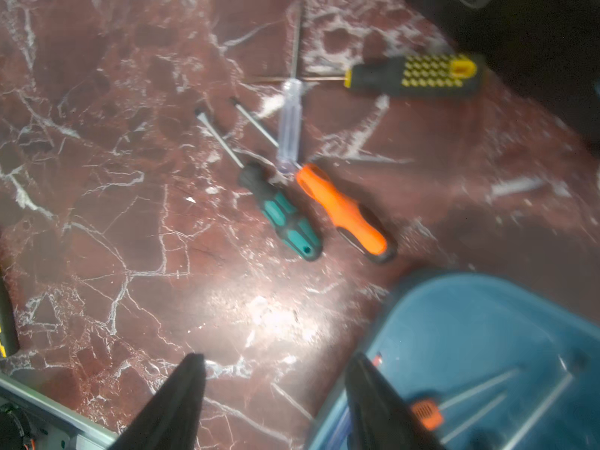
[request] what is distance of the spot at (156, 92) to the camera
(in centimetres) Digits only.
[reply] 25.2
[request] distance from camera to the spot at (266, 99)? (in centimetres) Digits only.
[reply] 23.6
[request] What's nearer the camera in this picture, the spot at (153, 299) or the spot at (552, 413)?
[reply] spot at (552, 413)
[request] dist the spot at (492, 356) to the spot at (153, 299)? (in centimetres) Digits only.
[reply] 32.8
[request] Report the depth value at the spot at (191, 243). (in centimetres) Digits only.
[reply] 26.1
